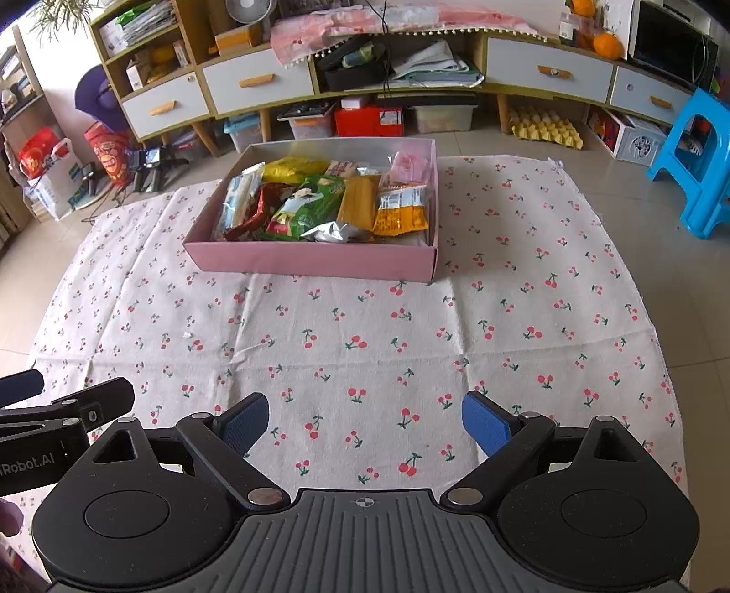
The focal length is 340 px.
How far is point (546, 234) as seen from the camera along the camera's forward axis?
32.1 cm

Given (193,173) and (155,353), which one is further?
(193,173)

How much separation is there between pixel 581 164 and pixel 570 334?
1.022 metres

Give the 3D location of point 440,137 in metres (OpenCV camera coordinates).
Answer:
(0.253, -0.605, 1.036)

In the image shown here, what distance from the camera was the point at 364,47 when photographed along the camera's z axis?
2.548 feet

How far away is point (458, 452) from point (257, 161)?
422 millimetres

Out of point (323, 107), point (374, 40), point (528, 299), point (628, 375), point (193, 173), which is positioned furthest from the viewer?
point (193, 173)

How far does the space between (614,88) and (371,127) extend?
89.6 cm

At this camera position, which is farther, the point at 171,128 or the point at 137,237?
the point at 171,128

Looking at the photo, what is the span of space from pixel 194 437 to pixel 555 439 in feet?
0.312

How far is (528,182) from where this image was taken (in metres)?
0.369

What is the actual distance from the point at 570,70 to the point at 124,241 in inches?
49.82

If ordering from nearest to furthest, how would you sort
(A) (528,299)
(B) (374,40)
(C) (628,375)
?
(C) (628,375)
(A) (528,299)
(B) (374,40)

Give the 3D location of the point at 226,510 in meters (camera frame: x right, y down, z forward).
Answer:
(-0.025, 0.035, 0.050)

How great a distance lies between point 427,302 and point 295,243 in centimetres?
12.5

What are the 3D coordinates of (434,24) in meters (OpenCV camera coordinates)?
(0.197, -0.846, 0.710)

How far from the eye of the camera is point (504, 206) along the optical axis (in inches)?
14.04

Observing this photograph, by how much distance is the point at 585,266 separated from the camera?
288mm

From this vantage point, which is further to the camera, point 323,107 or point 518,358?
point 323,107

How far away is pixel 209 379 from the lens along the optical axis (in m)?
0.268

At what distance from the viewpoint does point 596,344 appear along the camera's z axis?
0.246 m

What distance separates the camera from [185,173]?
3.742 feet

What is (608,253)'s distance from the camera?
0.289 meters
